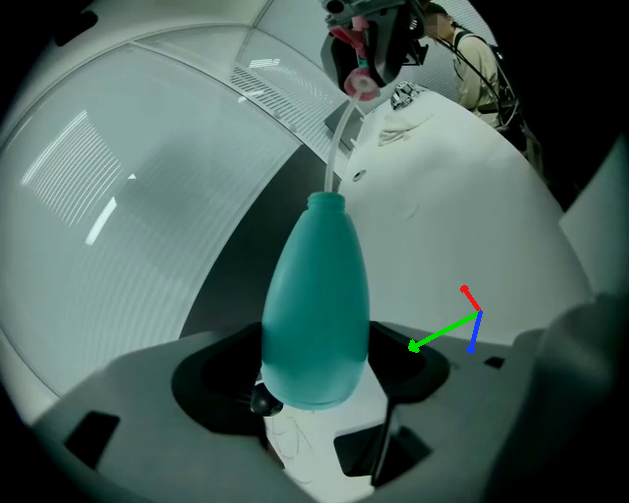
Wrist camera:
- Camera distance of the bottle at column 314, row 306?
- 0.064 m
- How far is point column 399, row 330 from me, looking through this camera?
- 0.060 m
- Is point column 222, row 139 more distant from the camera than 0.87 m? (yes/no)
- no
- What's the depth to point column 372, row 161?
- 0.544 m
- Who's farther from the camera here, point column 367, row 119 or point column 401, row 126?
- point column 367, row 119
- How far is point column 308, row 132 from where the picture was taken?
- 0.617 m
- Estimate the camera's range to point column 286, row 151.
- 0.543 m
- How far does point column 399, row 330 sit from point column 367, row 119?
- 1.608 m
